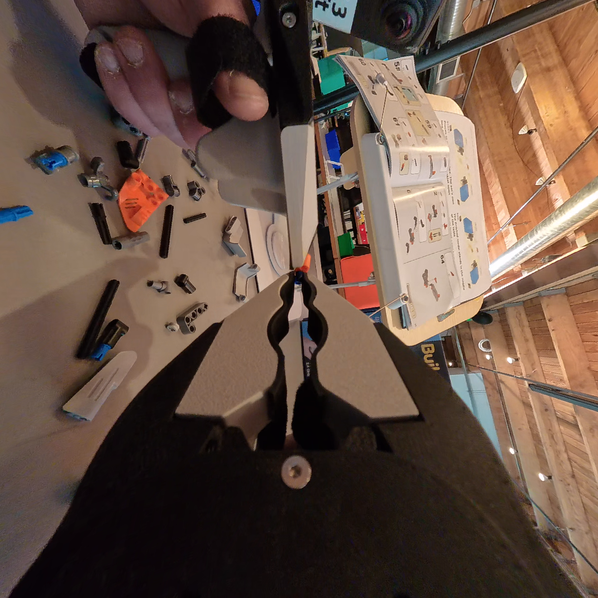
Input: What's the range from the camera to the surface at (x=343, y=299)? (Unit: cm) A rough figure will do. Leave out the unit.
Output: 11
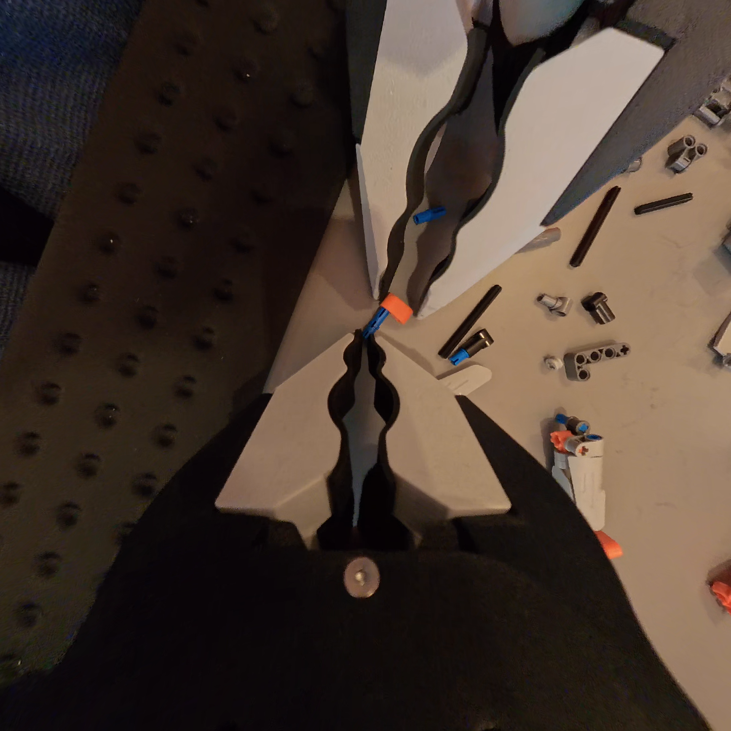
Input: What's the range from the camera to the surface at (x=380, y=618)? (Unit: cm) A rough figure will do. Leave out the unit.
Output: 5
